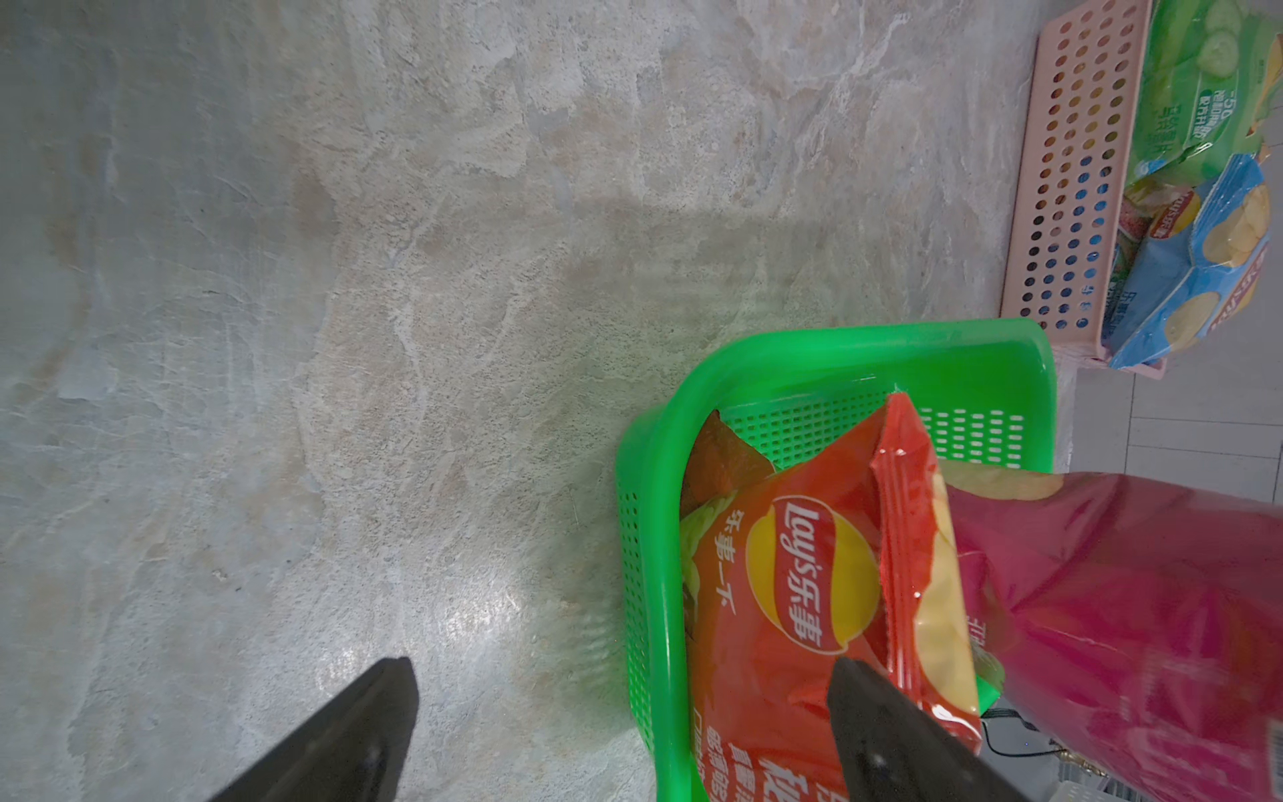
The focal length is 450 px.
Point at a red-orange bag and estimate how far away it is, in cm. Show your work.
Location: (782, 547)
Edge pixels: (686, 623), (959, 583)
Span in pixels = sqrt((959 - 686)^2 + (623 - 583)^2) = 276 px
Real span ≈ 9.3 cm
Distance = focal length * real span / span in pixels = 450 * 9.3 / 276 = 15.2 cm
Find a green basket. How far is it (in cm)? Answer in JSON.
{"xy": [995, 413], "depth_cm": 36.0}
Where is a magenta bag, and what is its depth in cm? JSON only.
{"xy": [1098, 636], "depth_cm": 16.1}
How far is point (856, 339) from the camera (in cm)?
20.9
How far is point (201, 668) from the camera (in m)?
0.178
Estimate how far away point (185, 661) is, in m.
0.176
